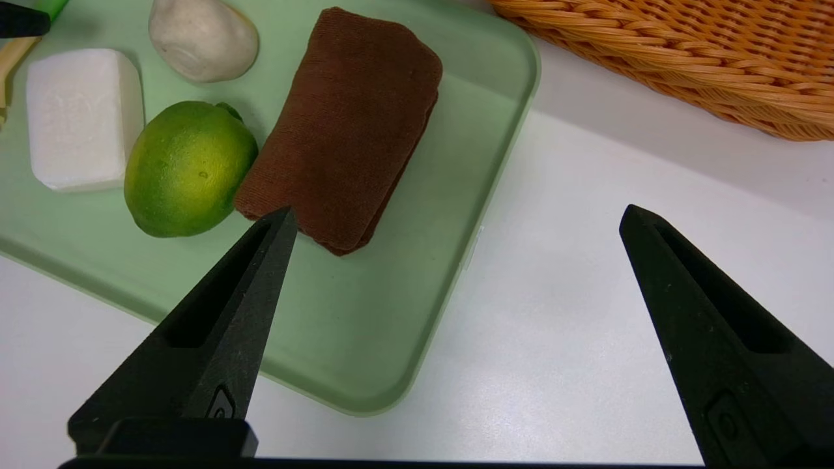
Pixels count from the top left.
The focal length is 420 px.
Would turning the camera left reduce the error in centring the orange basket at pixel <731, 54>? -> no
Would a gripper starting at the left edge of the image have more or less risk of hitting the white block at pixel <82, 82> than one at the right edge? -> more
